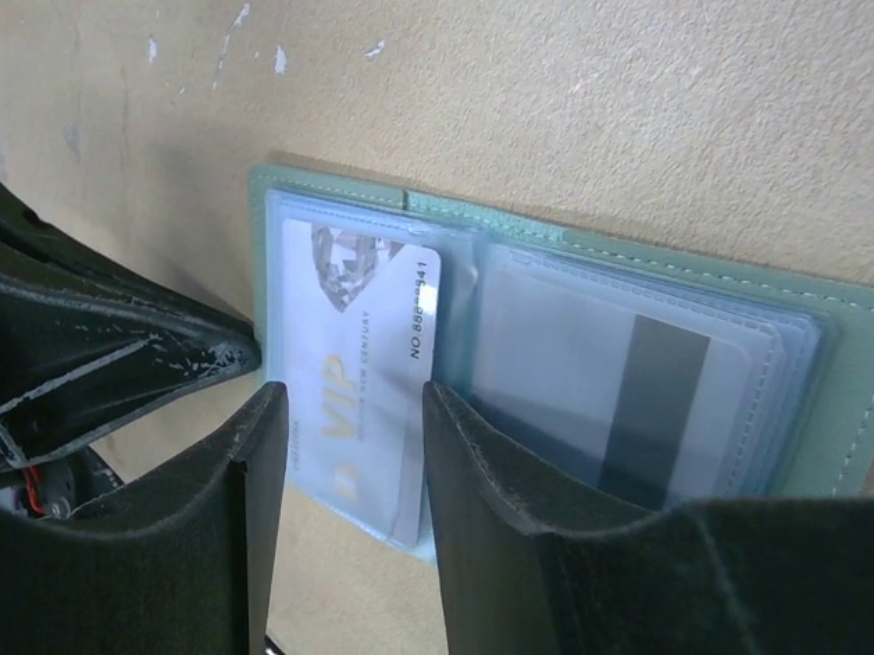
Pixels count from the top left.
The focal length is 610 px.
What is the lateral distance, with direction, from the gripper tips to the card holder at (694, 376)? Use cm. 7 to the right
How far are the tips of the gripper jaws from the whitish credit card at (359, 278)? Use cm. 3
